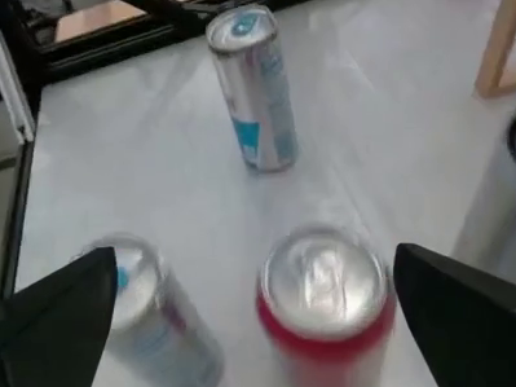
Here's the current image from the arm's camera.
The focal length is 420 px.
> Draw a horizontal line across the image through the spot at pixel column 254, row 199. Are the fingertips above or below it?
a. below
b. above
a.
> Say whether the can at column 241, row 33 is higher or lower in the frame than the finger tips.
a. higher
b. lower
a.
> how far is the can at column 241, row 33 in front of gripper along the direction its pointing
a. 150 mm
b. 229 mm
b.
